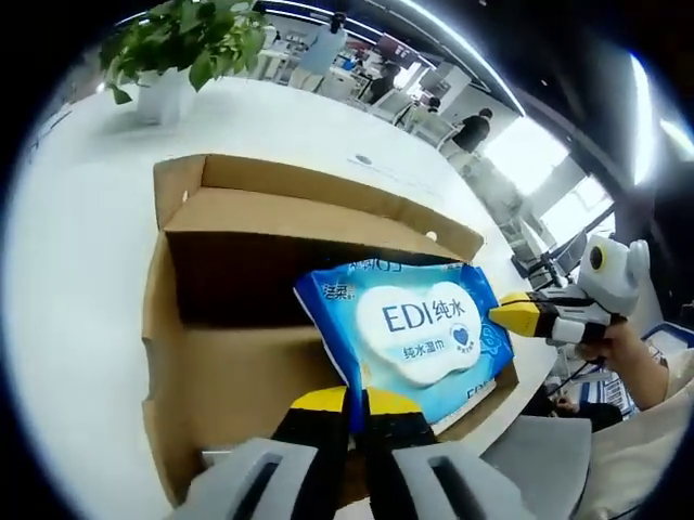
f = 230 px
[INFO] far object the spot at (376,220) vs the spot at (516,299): spot at (376,220)
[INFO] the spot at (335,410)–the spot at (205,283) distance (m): 0.123
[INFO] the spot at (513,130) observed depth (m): 3.255
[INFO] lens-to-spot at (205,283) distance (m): 0.135
